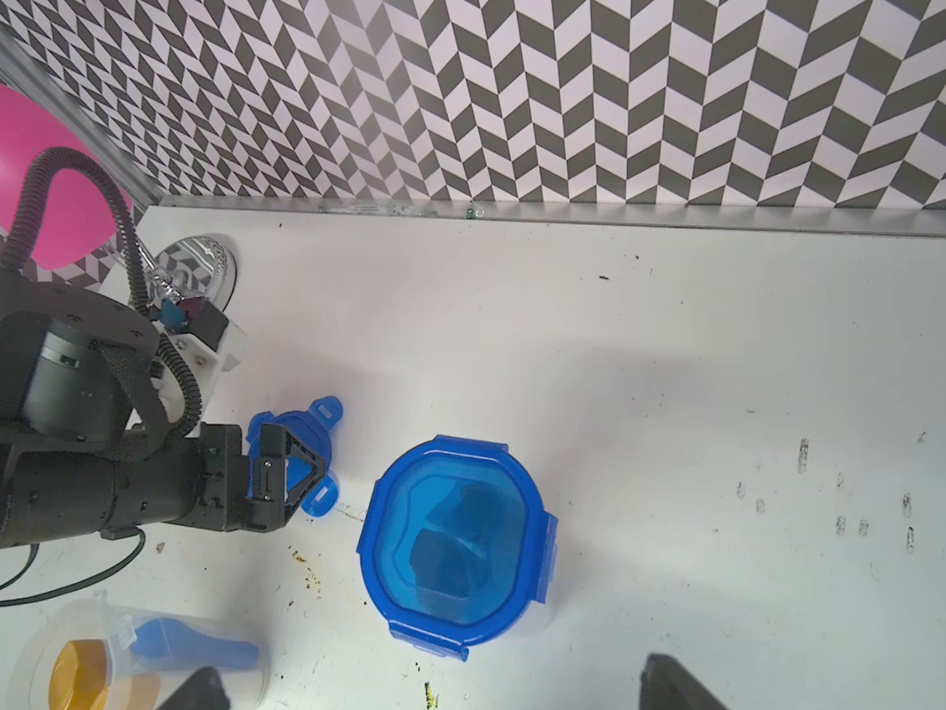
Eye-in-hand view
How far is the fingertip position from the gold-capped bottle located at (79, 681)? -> 29.4 cm
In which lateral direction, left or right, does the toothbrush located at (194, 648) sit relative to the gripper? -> left
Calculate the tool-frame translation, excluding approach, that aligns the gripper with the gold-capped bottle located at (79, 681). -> 19.7 cm to the left, 17.6 cm down
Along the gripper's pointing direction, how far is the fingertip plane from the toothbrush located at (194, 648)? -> 15.2 cm
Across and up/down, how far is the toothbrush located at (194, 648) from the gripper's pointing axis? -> 13.6 cm to the left, 17.7 cm down
